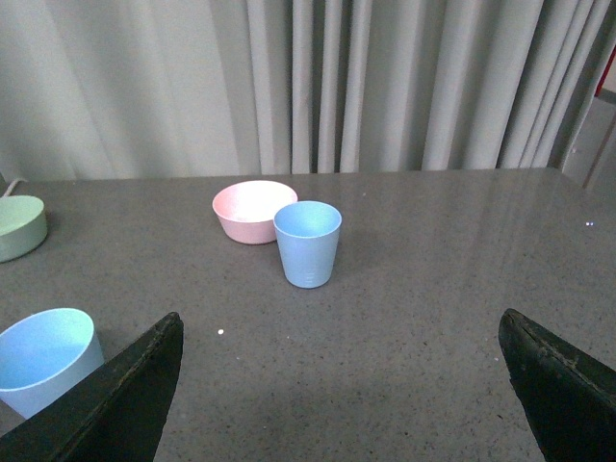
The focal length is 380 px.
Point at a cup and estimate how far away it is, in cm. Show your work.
Location: (306, 225)
Edge pixels: (308, 201), (308, 288)
Apparent size = 288 − 201 = 87 px
Physical size ≈ 10.3 cm
Depth = focal length × physical size / apparent size = 380 × 10.3 / 87 = 45.0 cm
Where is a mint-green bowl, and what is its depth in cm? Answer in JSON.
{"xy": [22, 212], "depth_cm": 55.2}
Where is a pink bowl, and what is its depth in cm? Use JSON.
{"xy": [246, 206], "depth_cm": 58.4}
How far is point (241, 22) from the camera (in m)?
0.569
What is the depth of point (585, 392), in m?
0.072
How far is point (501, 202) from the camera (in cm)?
61.4
